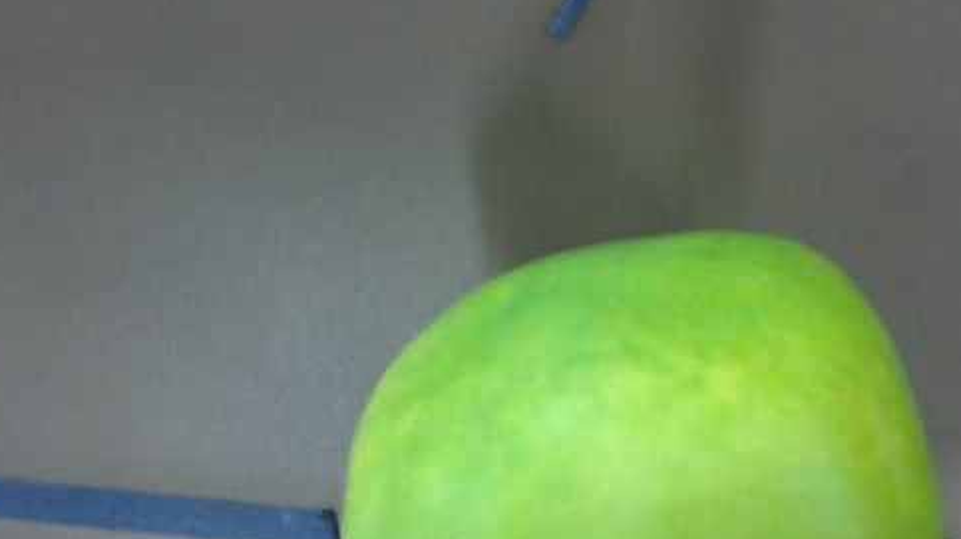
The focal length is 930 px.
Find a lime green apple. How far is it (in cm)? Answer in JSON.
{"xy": [641, 472], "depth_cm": 10.6}
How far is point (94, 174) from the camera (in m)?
0.164
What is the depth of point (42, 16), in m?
0.156
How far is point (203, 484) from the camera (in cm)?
18.3
